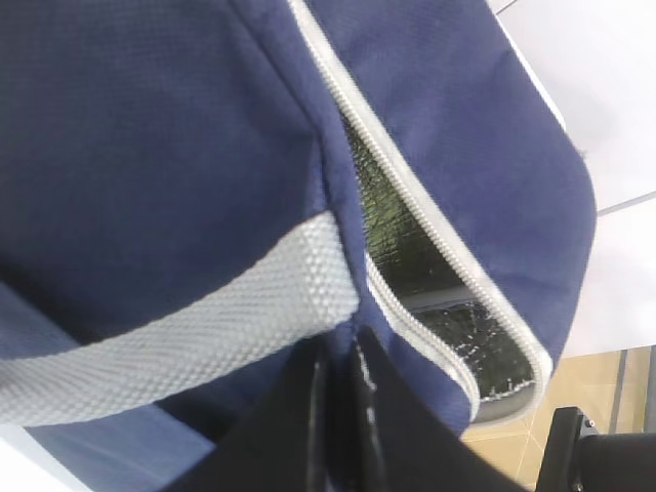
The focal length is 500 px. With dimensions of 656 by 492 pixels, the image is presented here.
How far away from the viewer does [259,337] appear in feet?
0.33

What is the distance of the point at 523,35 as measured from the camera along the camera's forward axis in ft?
2.59

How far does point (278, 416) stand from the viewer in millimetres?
79

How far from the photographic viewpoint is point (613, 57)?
0.76m

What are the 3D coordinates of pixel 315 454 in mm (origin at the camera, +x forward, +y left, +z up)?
(71, 2, -32)

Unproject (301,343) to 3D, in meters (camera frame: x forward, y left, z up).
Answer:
(0.106, 0.005, -0.024)

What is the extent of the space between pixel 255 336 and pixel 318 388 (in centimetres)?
1.9

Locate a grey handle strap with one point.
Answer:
(175, 328)

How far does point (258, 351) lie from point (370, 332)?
24 millimetres

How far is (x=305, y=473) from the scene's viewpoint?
64 mm

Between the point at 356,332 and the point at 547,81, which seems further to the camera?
the point at 547,81

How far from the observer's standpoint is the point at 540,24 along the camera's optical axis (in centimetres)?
77.4

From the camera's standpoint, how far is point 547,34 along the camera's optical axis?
30.64 inches

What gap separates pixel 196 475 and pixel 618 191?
986 millimetres

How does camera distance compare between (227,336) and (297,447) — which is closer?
(297,447)

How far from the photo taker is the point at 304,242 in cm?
9.7

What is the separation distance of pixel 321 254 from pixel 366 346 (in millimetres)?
21

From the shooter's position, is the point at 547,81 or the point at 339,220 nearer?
the point at 339,220
